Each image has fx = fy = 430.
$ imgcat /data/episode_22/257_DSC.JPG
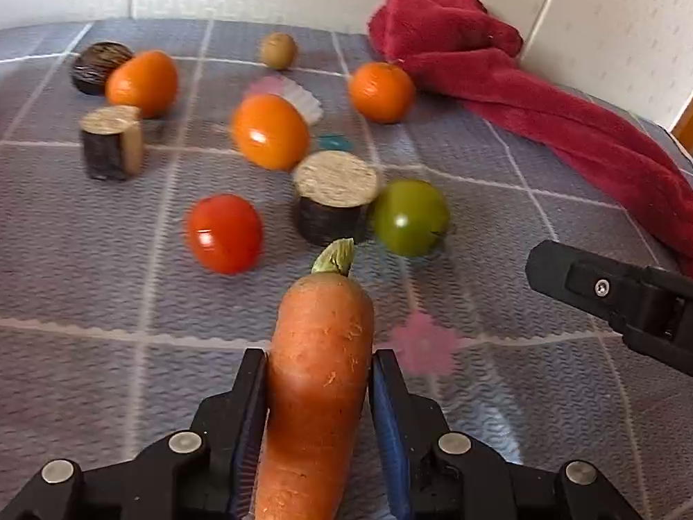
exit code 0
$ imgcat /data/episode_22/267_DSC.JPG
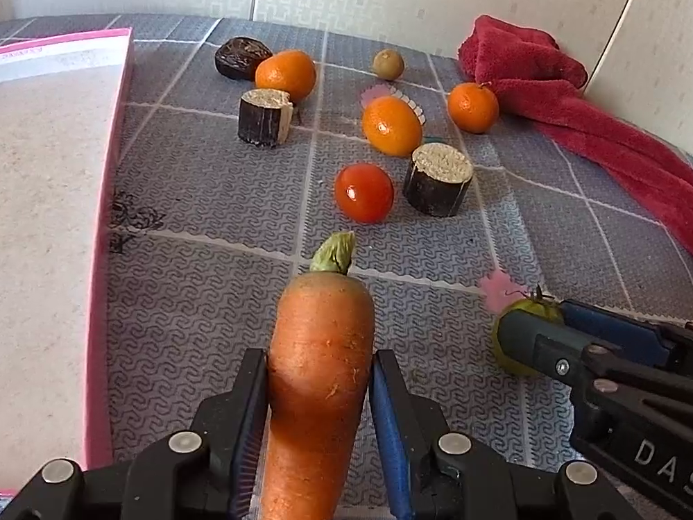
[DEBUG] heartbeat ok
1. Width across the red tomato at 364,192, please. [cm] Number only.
3.0
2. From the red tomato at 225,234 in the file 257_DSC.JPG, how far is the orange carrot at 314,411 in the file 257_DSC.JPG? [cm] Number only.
7.3
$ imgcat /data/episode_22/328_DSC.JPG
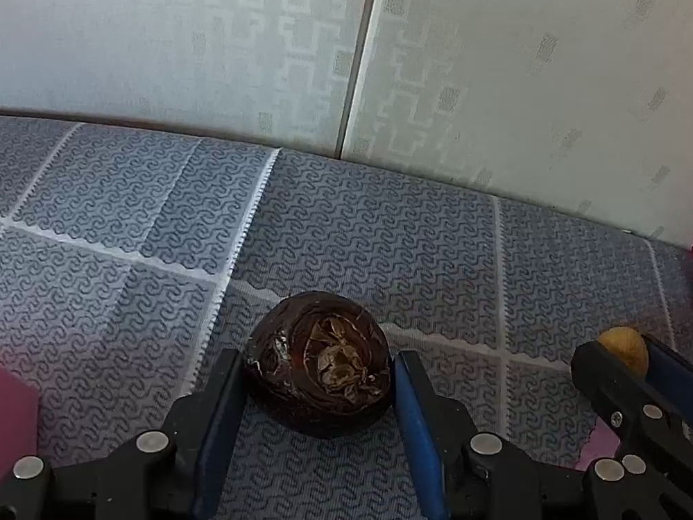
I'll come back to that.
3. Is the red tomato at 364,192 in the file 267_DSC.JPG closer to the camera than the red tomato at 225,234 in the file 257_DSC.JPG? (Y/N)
N.
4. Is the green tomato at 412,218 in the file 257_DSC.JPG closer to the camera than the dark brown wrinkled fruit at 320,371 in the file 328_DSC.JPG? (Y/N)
N.
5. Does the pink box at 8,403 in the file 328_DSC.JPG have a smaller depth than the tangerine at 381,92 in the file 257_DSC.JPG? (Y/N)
Y.
